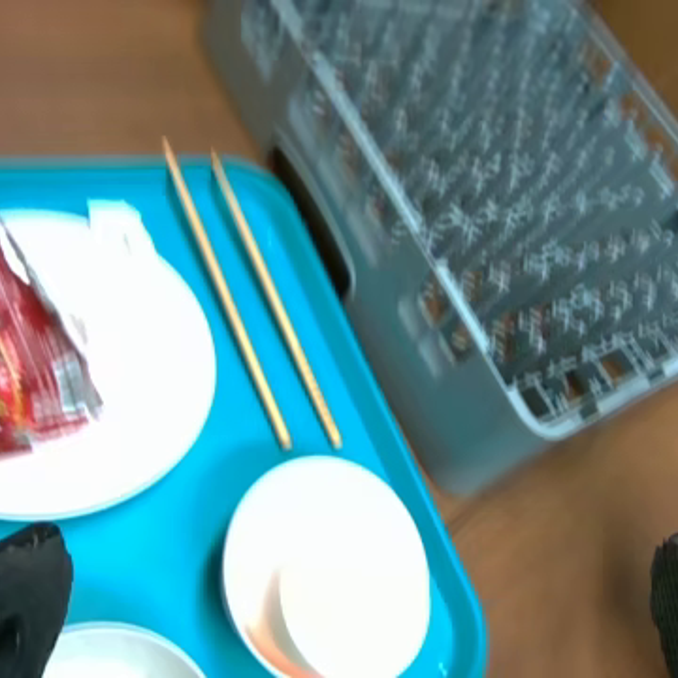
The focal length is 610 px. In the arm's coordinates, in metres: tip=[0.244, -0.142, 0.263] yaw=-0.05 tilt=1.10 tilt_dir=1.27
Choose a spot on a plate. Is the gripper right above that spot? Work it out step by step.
Plate: pixel (83, 471)
Spot straight below the gripper: below the image
Error right in the image ~ -0.036 m
Error up in the image ~ 0.098 m
Image right, in the arm's axes = (cos(yaw), sin(yaw)) = (cos(-0.05), sin(-0.05)) = (0.999, -0.050)
Image up, in the arm's axes = (-sin(yaw), cos(yaw)) = (0.050, 0.999)
Move = error right * image right + error up * image up = -0.036 * (0.999, -0.050) + 0.098 * (0.050, 0.999) = (-0.031, 0.100) m
Target = tip + move = (0.244, -0.142) + (-0.031, 0.100) = (0.213, -0.042) m
Length of the move = sqrt((-0.031)**2 + 0.100**2) = 0.105 m
Lined up (within 0.02 m)? 0.105 >= 0.02, so no
